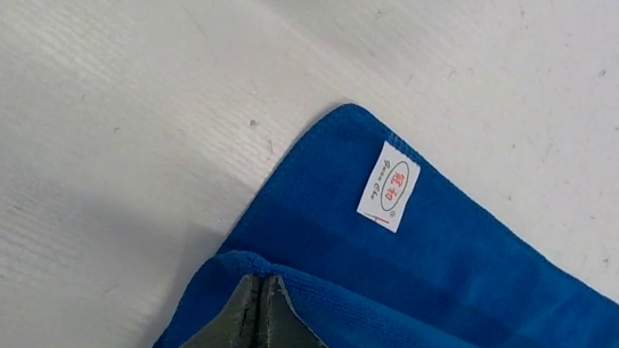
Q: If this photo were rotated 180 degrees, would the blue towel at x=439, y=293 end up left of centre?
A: yes
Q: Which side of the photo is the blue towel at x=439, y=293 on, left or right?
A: right
